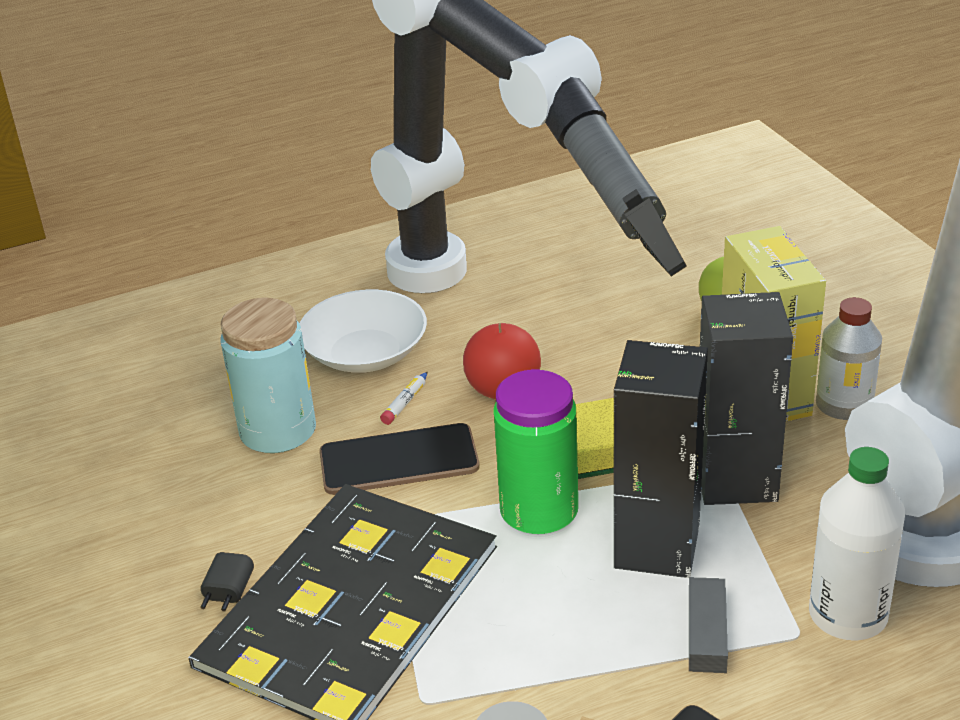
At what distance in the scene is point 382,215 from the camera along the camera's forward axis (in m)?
3.394

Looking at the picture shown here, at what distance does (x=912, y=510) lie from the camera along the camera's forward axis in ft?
4.011

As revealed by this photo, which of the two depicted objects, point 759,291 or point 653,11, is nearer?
point 759,291

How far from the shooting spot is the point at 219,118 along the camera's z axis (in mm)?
3838

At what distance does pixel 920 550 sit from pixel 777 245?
1.083ft

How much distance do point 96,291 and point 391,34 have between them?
1.404 m

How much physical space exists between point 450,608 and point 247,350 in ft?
1.038

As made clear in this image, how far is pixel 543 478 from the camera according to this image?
129.0cm

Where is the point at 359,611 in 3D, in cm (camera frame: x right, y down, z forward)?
(-10.4, 21.6, 125.3)

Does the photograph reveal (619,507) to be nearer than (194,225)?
Yes

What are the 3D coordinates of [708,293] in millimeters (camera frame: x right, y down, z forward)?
(246, -71, 1568)

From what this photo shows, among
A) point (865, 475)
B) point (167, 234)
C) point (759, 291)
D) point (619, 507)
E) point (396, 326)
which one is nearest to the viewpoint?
point (865, 475)

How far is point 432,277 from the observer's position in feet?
5.423

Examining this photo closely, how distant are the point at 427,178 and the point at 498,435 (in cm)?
40.7

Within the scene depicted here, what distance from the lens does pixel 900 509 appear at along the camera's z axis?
45.69 inches

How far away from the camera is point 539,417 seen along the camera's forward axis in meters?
1.252

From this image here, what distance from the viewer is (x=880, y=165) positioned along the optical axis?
3.451m
